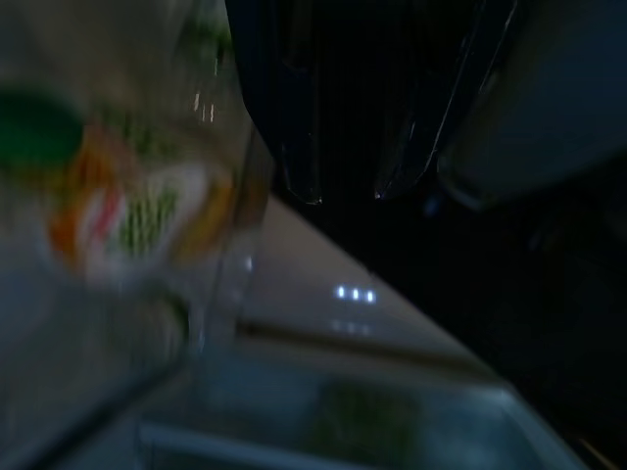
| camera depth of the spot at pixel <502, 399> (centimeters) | 58.9 |
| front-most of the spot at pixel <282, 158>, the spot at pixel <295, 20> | spot at pixel <295, 20> |
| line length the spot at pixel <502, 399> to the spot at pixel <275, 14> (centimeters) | 66.1 |
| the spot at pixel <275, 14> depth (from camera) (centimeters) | 6.4 |
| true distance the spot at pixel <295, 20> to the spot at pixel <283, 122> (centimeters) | 1.9 |
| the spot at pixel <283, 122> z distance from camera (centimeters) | 7.7 |
